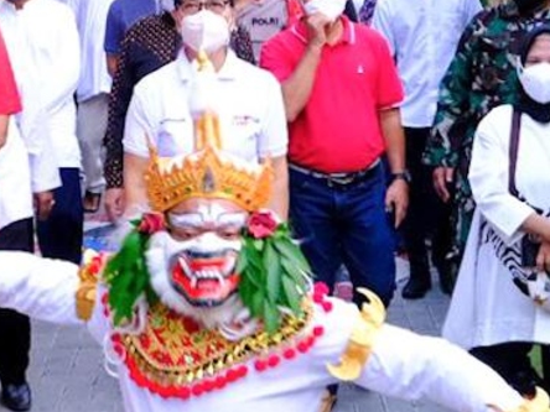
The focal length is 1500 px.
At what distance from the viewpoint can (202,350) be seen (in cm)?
372

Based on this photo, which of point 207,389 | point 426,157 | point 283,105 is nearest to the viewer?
point 207,389

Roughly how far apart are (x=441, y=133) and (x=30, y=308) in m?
3.53

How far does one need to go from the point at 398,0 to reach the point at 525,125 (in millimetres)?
2839

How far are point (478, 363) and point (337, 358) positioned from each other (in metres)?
0.35

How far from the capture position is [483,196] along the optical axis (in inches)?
230

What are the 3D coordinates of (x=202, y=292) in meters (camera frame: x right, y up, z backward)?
(-0.17, -0.21, -3.61)

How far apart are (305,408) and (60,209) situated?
382cm

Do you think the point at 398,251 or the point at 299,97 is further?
the point at 398,251

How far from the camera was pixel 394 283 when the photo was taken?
6923mm

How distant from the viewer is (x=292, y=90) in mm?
6526

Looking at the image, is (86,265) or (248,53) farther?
(248,53)

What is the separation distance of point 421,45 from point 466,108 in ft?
4.92

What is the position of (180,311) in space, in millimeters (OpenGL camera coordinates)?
(-232, -258, -3688)

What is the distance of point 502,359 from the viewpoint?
6.05 meters

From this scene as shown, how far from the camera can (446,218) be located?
28.7 feet

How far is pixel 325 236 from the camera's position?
677cm

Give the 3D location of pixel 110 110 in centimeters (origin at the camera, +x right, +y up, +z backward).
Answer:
(-73, 42, -666)

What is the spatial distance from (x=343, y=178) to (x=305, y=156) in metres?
0.20

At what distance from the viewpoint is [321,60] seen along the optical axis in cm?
661

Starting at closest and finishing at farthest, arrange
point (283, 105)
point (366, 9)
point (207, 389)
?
point (207, 389), point (283, 105), point (366, 9)

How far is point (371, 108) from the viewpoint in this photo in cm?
671

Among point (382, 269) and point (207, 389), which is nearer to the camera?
point (207, 389)
